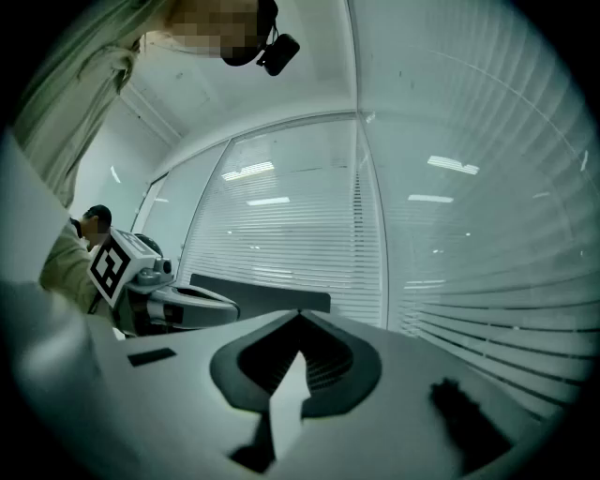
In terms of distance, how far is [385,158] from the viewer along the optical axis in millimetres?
646

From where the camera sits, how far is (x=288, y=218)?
0.697m

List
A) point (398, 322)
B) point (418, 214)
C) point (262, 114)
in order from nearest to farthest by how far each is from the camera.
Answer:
point (398, 322) < point (418, 214) < point (262, 114)

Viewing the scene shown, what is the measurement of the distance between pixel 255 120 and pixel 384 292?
5.262 feet

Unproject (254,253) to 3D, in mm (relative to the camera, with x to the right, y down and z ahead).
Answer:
(-233, 70, 691)

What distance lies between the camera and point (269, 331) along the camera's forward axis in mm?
72

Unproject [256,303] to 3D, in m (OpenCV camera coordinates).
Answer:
(-0.201, 0.287, 0.594)

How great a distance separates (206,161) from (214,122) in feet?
2.142

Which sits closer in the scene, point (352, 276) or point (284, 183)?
point (352, 276)

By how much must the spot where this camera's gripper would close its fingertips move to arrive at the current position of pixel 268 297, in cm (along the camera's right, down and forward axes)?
(-13.4, 20.1, 48.2)

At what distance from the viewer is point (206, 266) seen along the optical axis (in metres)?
0.745

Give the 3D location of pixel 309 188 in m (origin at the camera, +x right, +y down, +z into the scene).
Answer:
(0.047, -0.267, 0.716)

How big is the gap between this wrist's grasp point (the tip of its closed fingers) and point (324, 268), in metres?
0.505

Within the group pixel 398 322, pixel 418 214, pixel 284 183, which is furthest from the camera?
pixel 284 183

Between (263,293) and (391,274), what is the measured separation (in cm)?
54.4

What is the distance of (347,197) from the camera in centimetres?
65.6

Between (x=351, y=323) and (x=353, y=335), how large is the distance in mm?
14

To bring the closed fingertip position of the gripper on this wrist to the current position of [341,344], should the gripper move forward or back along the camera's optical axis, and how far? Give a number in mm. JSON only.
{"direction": "back", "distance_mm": 46}

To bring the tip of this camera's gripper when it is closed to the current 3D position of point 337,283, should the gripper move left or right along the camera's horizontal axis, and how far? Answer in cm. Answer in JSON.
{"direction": "right", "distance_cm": 15.8}

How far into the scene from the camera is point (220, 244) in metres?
0.758

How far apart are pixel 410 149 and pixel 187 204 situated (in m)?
1.621

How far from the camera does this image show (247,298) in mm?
611

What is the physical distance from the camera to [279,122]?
0.940 meters

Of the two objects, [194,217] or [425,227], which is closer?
[425,227]

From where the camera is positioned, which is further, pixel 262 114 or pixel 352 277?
pixel 262 114

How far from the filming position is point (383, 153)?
0.659 meters

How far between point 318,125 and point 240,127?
0.748 meters
